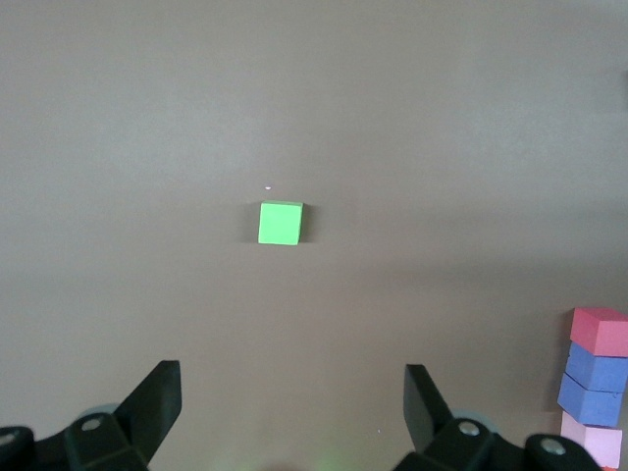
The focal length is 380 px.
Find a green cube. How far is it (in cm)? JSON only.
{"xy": [280, 216], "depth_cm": 56.8}
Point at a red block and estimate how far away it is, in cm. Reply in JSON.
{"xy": [599, 328], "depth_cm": 59.0}
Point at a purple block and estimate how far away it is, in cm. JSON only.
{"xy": [592, 407], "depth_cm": 62.1}
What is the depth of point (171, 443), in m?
0.70
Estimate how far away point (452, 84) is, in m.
0.59
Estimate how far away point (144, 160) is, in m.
0.61
